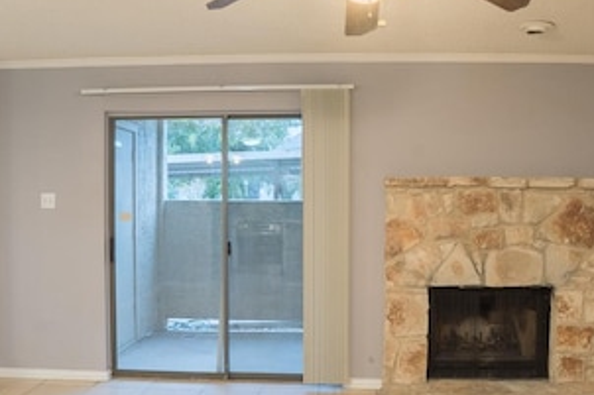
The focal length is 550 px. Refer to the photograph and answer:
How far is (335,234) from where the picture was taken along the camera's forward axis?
403 centimetres

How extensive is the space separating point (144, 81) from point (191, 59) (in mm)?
401

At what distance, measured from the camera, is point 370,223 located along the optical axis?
4081mm

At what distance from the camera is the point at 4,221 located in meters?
4.33

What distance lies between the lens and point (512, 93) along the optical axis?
4067mm

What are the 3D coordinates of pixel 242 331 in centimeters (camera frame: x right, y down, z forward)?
(-42, 105, 429)

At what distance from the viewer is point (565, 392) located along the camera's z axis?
369 centimetres

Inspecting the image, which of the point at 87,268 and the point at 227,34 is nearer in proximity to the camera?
the point at 227,34

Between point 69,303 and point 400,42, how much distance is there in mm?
3129

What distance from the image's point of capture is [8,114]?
4315 millimetres

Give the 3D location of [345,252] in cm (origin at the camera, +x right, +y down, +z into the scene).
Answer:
(35, 40, 402)

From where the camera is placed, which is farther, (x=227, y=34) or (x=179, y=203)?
(x=179, y=203)

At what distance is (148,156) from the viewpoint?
4.38 m

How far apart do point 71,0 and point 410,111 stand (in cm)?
236

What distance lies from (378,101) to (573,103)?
1.43 m

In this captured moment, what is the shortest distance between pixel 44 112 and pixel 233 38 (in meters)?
1.70

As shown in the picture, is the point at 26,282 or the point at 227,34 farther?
the point at 26,282

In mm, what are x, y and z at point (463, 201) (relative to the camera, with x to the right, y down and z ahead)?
(1163, 30, 3868)

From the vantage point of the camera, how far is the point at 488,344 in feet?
13.6

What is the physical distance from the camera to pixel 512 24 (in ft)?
11.1

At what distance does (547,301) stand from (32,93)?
4.20 metres
